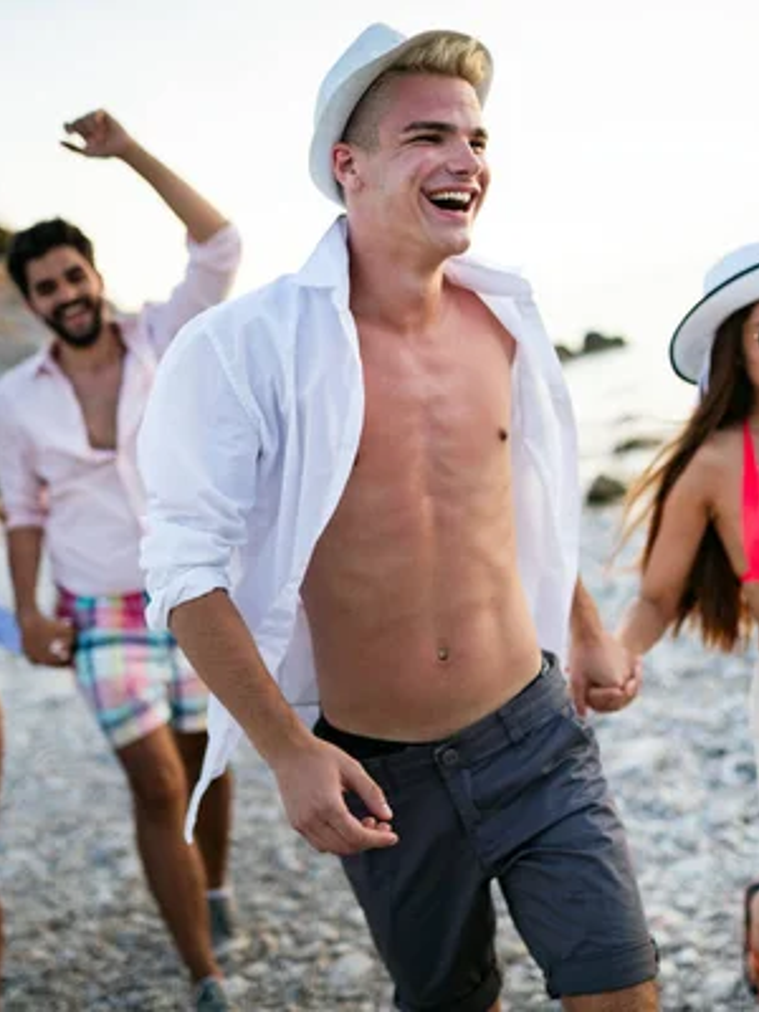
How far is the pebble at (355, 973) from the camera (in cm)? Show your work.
Edge pixels: (330, 970), (374, 970)
True span ≈ 18.3 cm
Span in the image = 374 - 330 = 44 px
Focal length ≈ 1110 px
Distance = focal length * true span / span in the image = 1110 * 18.3 / 44 = 461.7 cm
